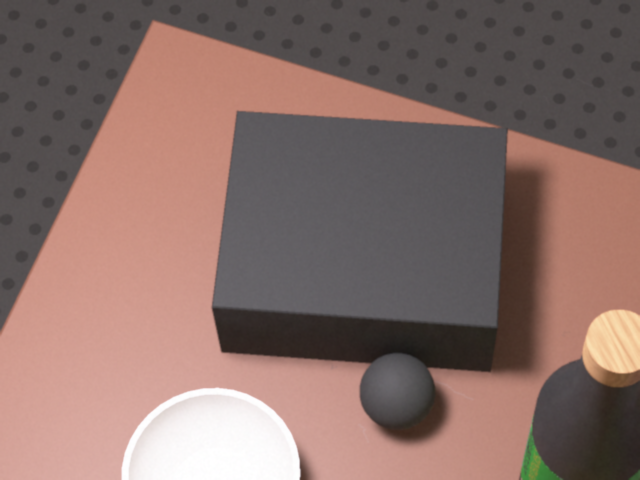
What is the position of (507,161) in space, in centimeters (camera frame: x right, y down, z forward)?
(11.4, -4.8, 107.4)

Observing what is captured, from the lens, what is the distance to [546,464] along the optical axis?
2.847ft

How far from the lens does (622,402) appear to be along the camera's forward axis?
800 mm

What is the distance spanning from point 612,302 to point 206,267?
0.24 m

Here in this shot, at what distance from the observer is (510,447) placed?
99.5 centimetres

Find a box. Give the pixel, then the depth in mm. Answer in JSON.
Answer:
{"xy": [361, 240], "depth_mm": 980}

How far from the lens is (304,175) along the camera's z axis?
1.00 metres

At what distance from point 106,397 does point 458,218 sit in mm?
227

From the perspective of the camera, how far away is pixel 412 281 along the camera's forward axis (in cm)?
96.8

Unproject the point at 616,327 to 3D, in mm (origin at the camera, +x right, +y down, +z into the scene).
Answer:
(130, 38, 775)

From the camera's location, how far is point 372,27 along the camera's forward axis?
6.012 feet

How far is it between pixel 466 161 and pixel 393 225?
58 mm

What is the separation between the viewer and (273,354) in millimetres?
1020

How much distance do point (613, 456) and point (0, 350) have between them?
1.252 feet

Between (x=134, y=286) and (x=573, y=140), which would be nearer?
(x=134, y=286)

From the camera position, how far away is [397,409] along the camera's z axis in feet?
3.18

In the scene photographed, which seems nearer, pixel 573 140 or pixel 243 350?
pixel 243 350
